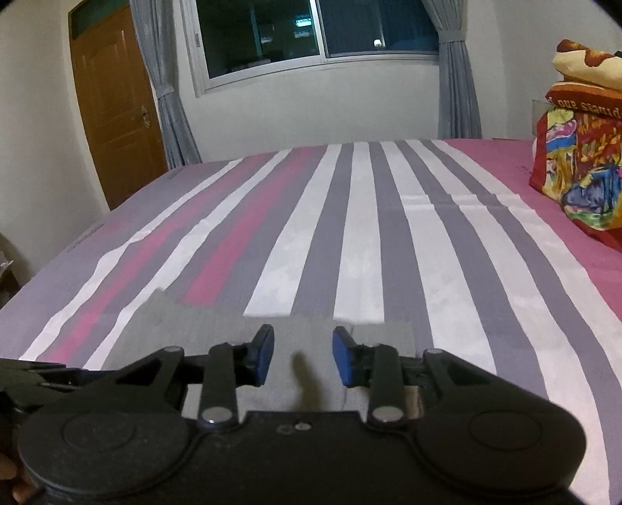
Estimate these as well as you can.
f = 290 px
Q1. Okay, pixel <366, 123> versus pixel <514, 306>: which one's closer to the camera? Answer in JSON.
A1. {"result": "pixel <514, 306>"}

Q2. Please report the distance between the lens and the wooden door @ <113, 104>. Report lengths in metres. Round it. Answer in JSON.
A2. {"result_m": 1.7}

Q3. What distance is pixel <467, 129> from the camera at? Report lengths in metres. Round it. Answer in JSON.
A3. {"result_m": 1.4}

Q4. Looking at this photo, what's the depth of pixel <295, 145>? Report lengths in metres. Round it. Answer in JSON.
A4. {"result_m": 1.8}

